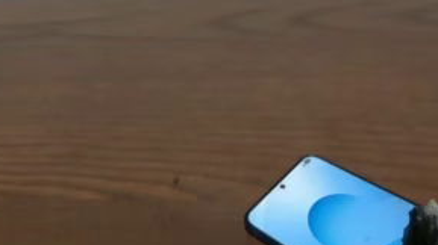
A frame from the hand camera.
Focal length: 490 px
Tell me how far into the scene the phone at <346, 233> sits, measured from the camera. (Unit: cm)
roughly 29.2 centimeters

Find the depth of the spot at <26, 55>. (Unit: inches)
roughly 19.3 inches

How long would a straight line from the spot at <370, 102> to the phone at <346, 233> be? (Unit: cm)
roughly 14.0 centimeters

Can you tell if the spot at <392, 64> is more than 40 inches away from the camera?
no

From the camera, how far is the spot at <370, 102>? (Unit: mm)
roughly 398 millimeters

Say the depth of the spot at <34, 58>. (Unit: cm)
roughly 48.4 centimeters

